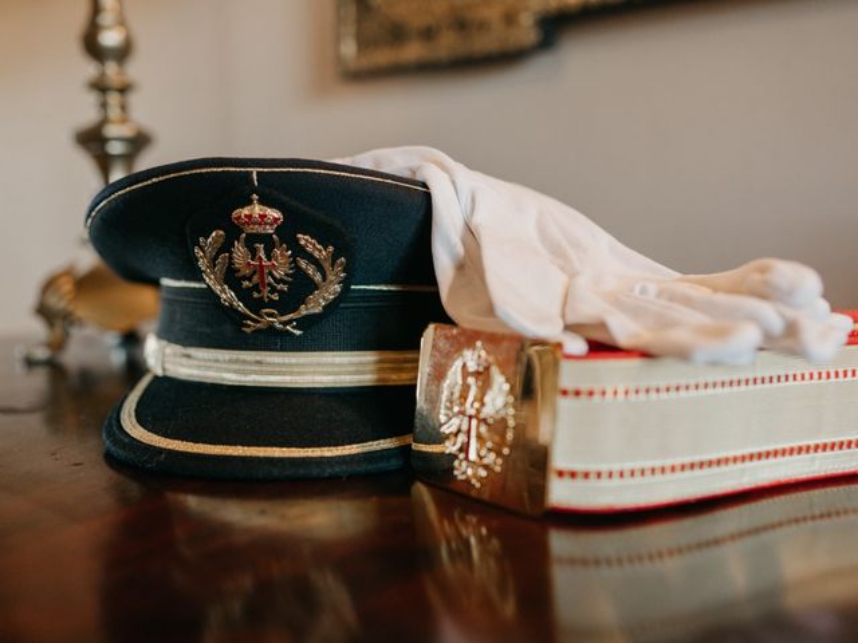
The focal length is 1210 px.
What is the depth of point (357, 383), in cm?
60.5
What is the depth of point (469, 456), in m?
0.537
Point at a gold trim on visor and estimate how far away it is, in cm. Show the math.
Location: (240, 450)
Endpoints: (119, 421), (406, 445)
Apparent span = √((406 - 119)² + (445 - 421)²) = 288 px
Physical span ≈ 14.3 cm
Distance = focal length × physical span / apparent span = 1210 × 14.3 / 288 = 60.1 cm
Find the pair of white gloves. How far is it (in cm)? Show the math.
Location: (599, 276)
Endpoints: (338, 160), (837, 348)
Apparent span = √((837 - 338)² + (348 - 160)²) = 533 px
Physical span ≈ 23.5 cm
Distance = focal length × physical span / apparent span = 1210 × 23.5 / 533 = 53.3 cm
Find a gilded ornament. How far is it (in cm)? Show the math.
Location: (268, 269)
Endpoints: (199, 243), (337, 295)
Apparent span = √((337 - 199)² + (295 - 243)²) = 147 px
Physical span ≈ 7.2 cm
Distance = focal length × physical span / apparent span = 1210 × 7.2 / 147 = 59.3 cm
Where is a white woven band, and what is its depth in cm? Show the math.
Location: (280, 365)
Endpoints: (146, 362), (414, 370)
Apparent span = √((414 - 146)² + (370 - 362)²) = 268 px
Physical span ≈ 13.5 cm
Distance = focal length × physical span / apparent span = 1210 × 13.5 / 268 = 61.0 cm
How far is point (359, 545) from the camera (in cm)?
48.4
